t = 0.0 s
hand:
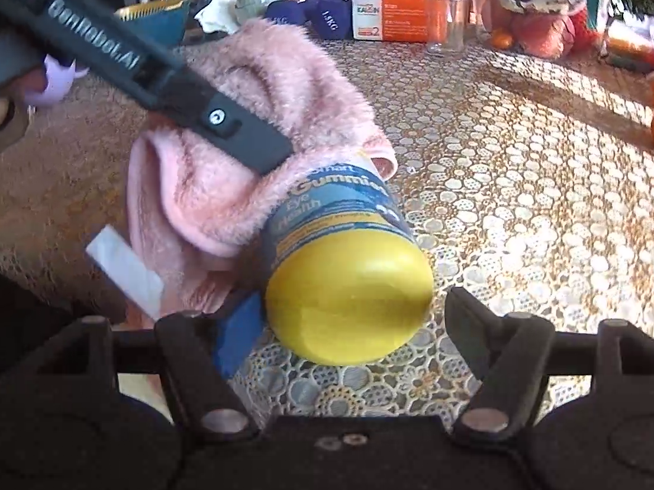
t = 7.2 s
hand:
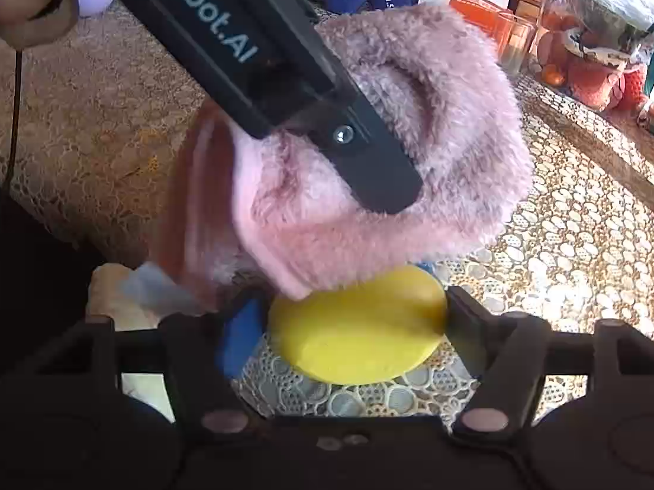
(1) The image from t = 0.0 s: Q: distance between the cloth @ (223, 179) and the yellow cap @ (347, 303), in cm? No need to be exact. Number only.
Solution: 8
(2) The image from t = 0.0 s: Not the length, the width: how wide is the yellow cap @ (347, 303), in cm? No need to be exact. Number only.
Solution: 5
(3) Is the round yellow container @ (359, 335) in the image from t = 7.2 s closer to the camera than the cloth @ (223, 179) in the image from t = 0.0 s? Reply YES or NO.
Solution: YES.
